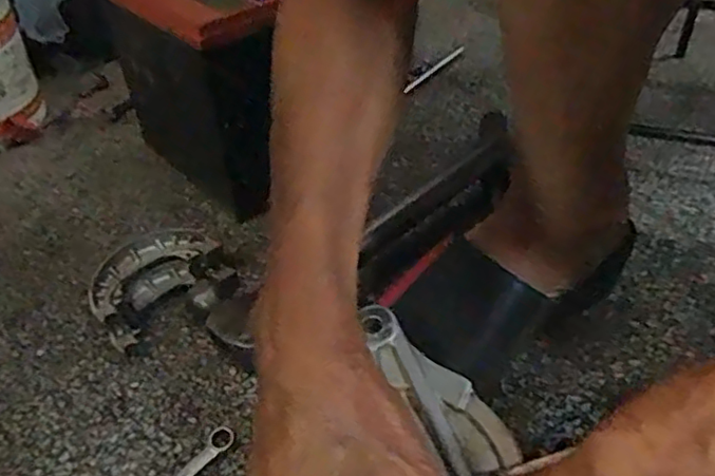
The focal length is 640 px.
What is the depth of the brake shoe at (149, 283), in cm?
46.8
